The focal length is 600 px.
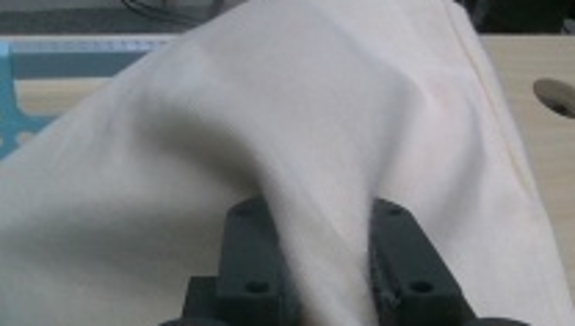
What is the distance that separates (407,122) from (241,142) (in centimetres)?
4.2

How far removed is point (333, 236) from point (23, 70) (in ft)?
0.68

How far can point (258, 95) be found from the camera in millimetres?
124

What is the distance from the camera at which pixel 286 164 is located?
103 millimetres

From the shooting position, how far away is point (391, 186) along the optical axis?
0.12m

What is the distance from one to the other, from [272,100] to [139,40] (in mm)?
175

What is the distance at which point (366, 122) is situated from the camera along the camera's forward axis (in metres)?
0.12

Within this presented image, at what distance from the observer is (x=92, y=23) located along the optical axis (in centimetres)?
150.4

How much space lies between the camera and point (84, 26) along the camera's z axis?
1.49 metres

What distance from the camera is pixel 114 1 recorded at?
1.58m

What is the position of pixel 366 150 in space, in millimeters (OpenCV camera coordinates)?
(15, -2, 118)

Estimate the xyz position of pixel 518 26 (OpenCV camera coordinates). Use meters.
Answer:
(0.614, -0.363, 1.663)

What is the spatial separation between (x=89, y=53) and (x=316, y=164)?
0.614 ft

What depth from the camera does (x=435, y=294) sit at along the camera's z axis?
78mm

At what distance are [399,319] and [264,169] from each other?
1.44 inches

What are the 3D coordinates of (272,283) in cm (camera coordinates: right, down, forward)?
(-0.2, 1.6, 8.0)

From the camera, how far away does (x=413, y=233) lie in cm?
9.4
